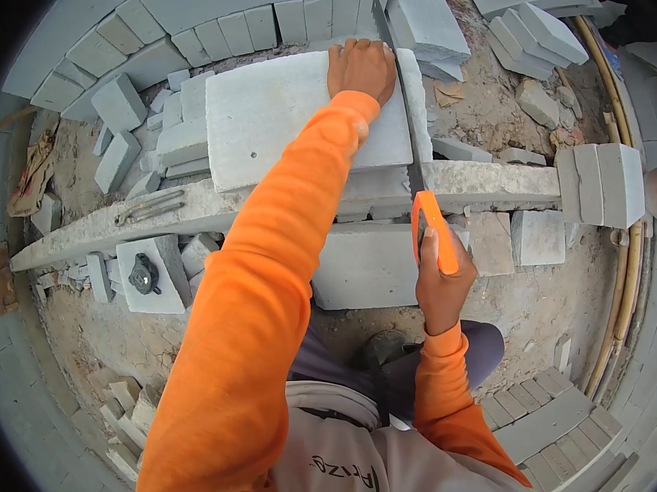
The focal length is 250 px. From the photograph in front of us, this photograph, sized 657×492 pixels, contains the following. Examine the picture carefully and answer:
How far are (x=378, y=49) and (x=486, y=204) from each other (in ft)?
1.925

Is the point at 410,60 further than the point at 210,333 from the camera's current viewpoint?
Yes

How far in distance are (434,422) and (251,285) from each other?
35.2cm

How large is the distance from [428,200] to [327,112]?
17.1cm

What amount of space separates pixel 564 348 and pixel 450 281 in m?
1.144

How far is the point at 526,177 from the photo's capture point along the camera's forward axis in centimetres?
45.1

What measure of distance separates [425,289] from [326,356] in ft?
0.950

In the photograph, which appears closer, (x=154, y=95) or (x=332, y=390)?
(x=332, y=390)

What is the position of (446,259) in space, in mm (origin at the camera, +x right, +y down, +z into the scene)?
(142, 16, 283)

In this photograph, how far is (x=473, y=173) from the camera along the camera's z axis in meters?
0.453

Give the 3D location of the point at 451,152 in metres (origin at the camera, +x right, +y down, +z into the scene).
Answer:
(0.333, -0.262, 0.601)

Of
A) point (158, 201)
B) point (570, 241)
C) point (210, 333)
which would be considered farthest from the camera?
point (570, 241)

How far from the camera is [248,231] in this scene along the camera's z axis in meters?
0.188

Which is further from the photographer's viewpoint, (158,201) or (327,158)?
(158,201)

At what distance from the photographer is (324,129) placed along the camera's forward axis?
24.5 centimetres

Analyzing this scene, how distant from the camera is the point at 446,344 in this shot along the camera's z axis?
293 millimetres

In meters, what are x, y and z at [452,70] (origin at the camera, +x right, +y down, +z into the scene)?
(0.351, -0.528, 0.545)

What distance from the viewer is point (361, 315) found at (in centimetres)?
71.9

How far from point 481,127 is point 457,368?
2.522 feet

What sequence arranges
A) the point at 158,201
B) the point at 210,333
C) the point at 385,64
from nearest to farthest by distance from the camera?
1. the point at 210,333
2. the point at 385,64
3. the point at 158,201

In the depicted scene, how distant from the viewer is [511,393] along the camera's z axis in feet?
2.486

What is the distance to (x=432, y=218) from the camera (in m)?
0.304

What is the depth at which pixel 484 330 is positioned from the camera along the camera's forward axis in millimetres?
422
